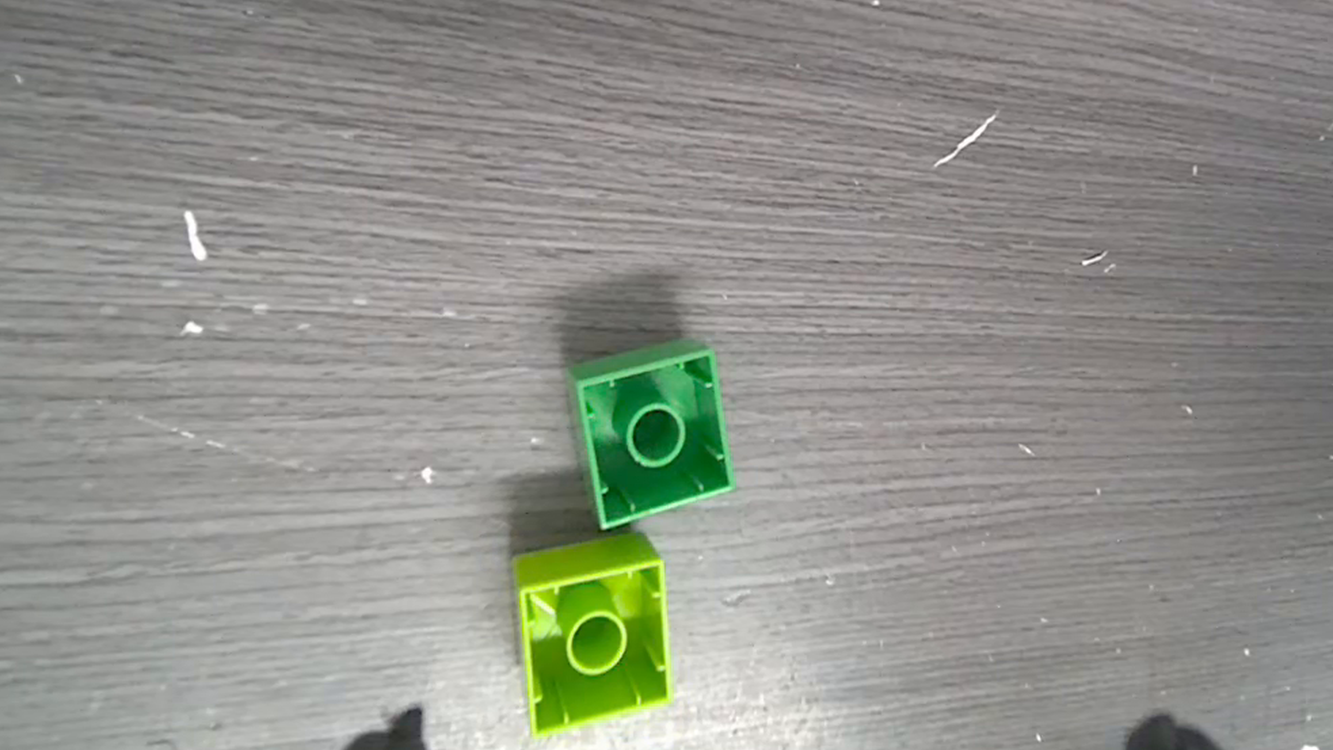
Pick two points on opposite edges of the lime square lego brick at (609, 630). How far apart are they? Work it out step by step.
Real size ≈ 3.3 cm
Endpoints: (521, 640), (665, 625)
Apparent size = √((665 − 521)² + (640 − 625)²) = 145 px
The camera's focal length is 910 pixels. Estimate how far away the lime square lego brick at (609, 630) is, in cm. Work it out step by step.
Depth = focal length × real size / apparent size = 910 × 3.3 / 145 = 20.7 cm
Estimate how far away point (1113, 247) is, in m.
0.27
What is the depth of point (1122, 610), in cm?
28.0
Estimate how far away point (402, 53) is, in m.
0.20
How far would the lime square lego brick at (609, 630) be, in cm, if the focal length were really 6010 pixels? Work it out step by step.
Depth = focal length × real size / apparent size = 6010 × 3.3 / 145 = 136.8 cm
